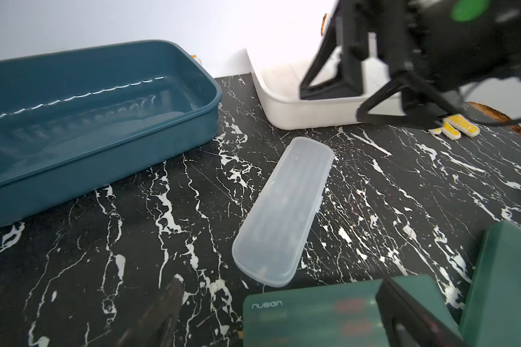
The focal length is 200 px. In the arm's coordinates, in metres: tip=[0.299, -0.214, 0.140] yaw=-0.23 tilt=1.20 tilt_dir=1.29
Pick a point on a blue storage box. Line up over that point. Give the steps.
Blue storage box: pixel (105, 110)
Spot straight below the gripper: (267, 324)
Error right in the image ≈ -0.292 m
Error up in the image ≈ 0.285 m
Image right, in the arm's axes = (cos(yaw), sin(yaw)) = (cos(-0.23), sin(-0.23)) = (0.974, -0.228)
Image up, in the arm's axes = (-sin(yaw), cos(yaw)) = (0.228, 0.974)
Move = error right × image right + error up × image up = -0.292 × (0.974, -0.228) + 0.285 × (0.228, 0.974) = (-0.219, 0.344) m
New position = tip + move = (0.299, -0.214) + (-0.219, 0.344) = (0.080, 0.130) m
Length of the move = √((-0.219)² + 0.344²) = 0.408 m
Already lined up (within 0.02 m)? 0.408 ≥ 0.02, so no
